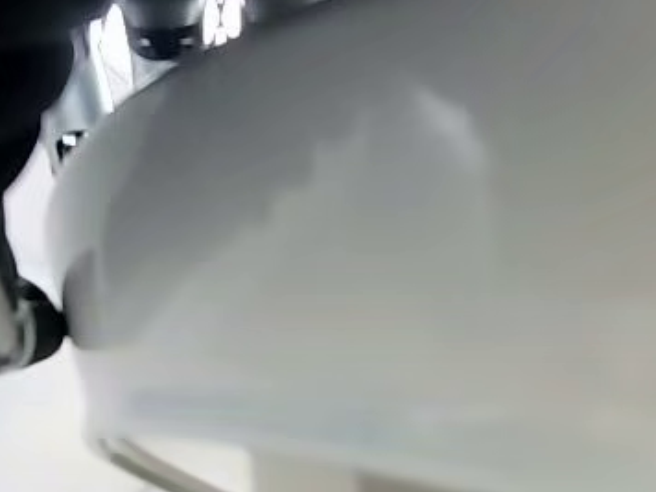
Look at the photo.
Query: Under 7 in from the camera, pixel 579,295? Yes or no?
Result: Yes.
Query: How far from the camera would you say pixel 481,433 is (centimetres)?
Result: Roughly 8.5 cm.
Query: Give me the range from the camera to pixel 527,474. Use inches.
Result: Roughly 3.3 in.
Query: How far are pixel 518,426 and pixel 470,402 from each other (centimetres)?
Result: Roughly 0.6 cm.
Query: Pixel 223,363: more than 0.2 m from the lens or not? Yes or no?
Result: No.
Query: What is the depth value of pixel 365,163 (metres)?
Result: Roughly 0.083 m.
